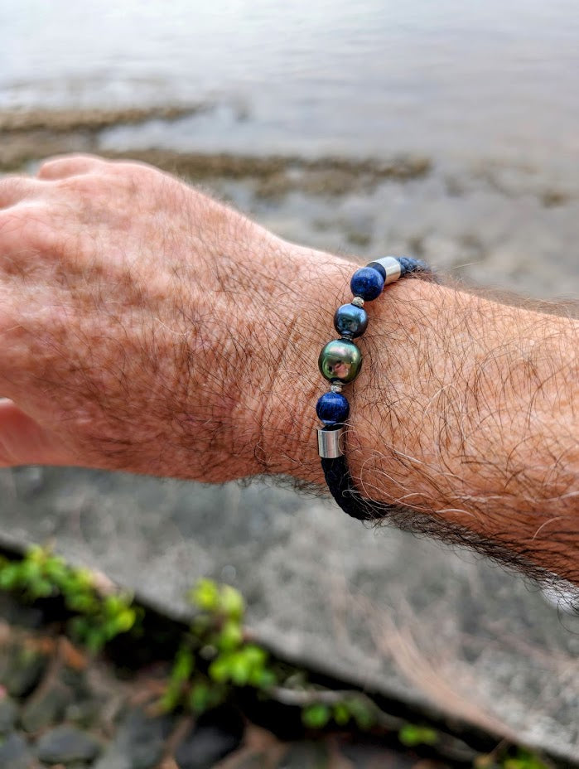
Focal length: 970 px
* **the iridescent green pearl bead located at column 340, row 360 grip opening:** 1cm.
* **the iridescent green pearl bead located at column 340, row 360 z-depth:** 25cm.
* **the beaded bracelet observed depth:** 25cm.
